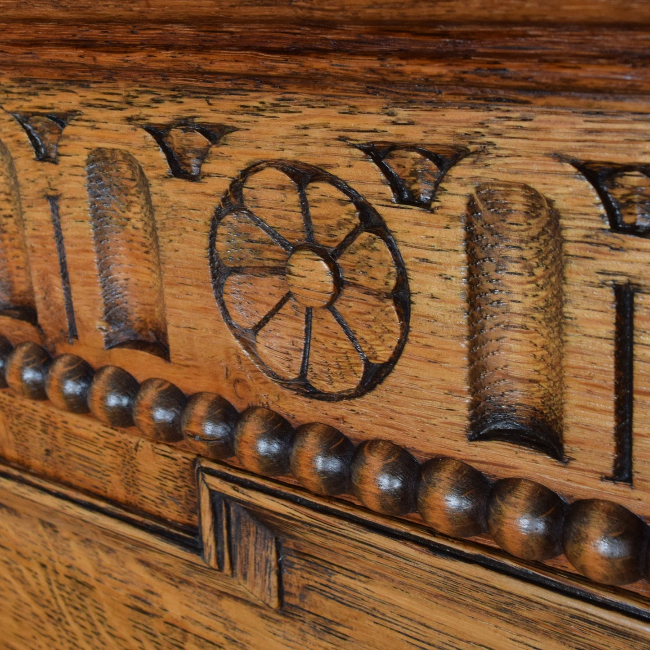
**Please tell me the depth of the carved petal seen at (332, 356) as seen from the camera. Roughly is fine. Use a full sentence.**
The distance from the camera to the carved petal seen at (332, 356) is 8 inches.

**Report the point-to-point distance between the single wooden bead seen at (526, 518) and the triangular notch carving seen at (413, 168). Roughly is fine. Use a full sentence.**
The single wooden bead seen at (526, 518) and the triangular notch carving seen at (413, 168) are 2 inches apart.

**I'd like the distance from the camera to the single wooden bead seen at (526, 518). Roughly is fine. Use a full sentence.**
Seen from the camera, the single wooden bead seen at (526, 518) lies at a depth of 7 inches.

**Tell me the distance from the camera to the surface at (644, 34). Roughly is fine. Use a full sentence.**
The range from the camera to the surface at (644, 34) is 6 inches.

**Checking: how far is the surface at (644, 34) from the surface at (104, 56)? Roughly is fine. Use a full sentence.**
The estimated distance from the surface at (104, 56) to the surface at (644, 34) is 4 inches.

